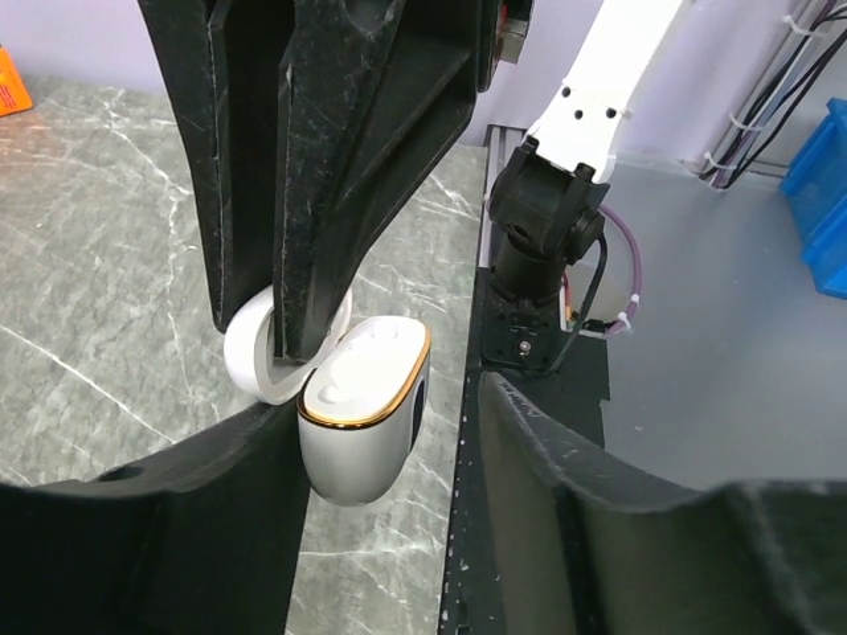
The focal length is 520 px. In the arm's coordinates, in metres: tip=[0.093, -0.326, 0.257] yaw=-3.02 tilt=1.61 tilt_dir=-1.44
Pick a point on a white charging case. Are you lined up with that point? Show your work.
White charging case: at (360, 404)
Spot straight below the gripper: (401, 382)
Offset right in the image ≈ -0.009 m
Offset up in the image ≈ -0.027 m
Image right, in the arm's axes = (cos(yaw), sin(yaw)) = (cos(-3.02), sin(-3.02)) = (-0.993, -0.121)
Image up, in the arm's axes = (-sin(yaw), cos(yaw)) = (0.121, -0.993)
Move = offset right × image right + offset up × image up = -0.009 × (-0.993, -0.121) + (-0.027) × (0.121, -0.993) = (0.006, 0.028) m
New position = tip + move = (0.093, -0.326) + (0.006, 0.028) = (0.099, -0.298) m
Length of the move = √(0.006² + 0.028²) = 0.029 m
Lined up (within 0.02 m)? 0.029 ≥ 0.02, so no
